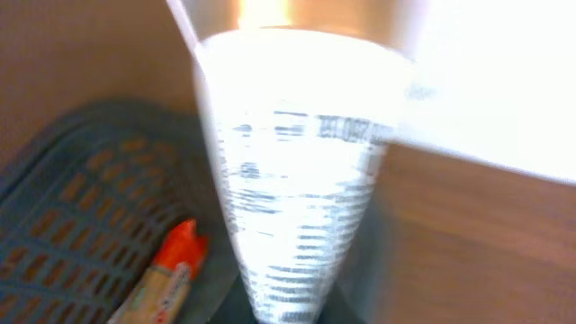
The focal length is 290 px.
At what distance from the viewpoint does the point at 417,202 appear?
1.628ft

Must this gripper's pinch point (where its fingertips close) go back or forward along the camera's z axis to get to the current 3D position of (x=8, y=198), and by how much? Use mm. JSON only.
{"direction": "forward", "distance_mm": 137}

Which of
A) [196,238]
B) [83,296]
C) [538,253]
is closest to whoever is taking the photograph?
[83,296]

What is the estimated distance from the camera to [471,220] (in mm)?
474

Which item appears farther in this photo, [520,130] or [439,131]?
[439,131]

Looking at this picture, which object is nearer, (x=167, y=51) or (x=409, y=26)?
(x=409, y=26)

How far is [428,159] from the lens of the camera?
1.760ft

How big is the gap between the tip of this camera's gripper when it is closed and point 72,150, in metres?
0.26

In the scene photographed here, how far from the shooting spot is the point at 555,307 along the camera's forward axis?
0.40 meters

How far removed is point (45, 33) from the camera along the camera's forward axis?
493 mm

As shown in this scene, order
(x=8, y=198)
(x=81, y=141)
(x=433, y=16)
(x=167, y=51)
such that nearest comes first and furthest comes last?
(x=8, y=198), (x=81, y=141), (x=433, y=16), (x=167, y=51)

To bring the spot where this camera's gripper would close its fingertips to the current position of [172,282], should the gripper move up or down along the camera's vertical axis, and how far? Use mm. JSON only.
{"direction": "down", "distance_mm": 119}

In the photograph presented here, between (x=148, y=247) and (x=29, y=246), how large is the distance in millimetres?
158

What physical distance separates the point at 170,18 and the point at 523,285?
712 millimetres

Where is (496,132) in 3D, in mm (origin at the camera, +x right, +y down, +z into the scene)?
(334, -49, 467)

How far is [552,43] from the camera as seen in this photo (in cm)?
33.3

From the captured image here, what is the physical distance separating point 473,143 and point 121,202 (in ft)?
1.80

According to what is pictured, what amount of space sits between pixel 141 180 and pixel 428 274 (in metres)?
0.42

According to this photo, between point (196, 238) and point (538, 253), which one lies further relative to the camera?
point (538, 253)

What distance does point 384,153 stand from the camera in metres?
0.55

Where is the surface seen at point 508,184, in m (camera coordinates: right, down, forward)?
(0.379, 0.037, 0.502)

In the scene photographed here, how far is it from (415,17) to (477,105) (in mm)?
175

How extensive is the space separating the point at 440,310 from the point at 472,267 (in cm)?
8.5

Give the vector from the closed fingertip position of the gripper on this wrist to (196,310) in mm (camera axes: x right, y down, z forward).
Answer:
(-126, 167, 301)

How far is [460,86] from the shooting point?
0.42m

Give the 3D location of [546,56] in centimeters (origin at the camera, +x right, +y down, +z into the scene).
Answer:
(30.8, -12.7, 34.6)

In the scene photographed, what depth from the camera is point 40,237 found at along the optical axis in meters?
0.26
